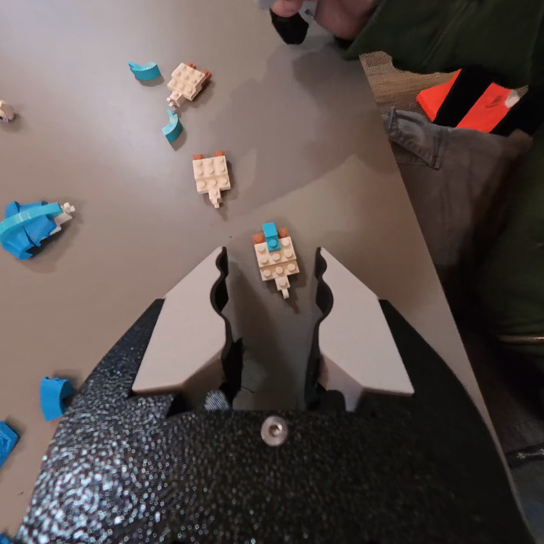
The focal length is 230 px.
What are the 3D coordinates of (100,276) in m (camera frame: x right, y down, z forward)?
(-0.119, 0.003, 0.158)

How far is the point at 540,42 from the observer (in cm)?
18.7

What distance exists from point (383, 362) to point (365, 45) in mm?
226

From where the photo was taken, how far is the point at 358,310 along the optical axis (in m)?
0.09

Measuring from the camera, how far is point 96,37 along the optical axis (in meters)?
0.23

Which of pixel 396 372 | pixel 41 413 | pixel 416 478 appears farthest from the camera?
pixel 41 413

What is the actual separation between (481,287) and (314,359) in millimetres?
221

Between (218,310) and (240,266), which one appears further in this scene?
(240,266)

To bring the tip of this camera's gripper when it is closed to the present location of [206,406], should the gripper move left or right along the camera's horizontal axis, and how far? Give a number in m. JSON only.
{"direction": "left", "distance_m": 0.017}

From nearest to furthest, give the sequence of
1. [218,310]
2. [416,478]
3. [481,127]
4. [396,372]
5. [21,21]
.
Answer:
[416,478] < [396,372] < [218,310] < [21,21] < [481,127]

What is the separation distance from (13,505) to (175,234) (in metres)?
0.17

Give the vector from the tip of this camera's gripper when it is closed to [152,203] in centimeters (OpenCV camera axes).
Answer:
(-9.0, -3.7, 2.0)

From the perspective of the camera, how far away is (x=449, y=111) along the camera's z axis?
37.0 centimetres

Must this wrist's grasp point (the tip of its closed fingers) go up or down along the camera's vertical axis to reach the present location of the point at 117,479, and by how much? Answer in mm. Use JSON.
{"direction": "down", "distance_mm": 54}

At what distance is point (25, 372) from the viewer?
14.3 centimetres

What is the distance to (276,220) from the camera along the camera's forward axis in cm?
16.3

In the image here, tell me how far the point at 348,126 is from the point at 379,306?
6.31 inches

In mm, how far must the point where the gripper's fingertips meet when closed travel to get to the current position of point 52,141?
213

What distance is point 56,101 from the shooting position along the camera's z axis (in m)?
0.21

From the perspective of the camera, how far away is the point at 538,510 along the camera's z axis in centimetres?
20.2

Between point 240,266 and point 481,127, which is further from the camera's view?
point 481,127

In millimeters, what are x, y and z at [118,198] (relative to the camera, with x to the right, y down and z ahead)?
(-117, -56, 175)

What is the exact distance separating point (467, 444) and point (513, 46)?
0.28 metres

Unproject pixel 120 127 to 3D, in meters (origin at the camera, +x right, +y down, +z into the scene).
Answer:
(-0.129, -0.122, 0.194)

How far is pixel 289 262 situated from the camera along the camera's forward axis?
0.490 ft

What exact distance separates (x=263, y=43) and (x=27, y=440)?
0.35 metres

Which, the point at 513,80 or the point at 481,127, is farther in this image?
the point at 481,127
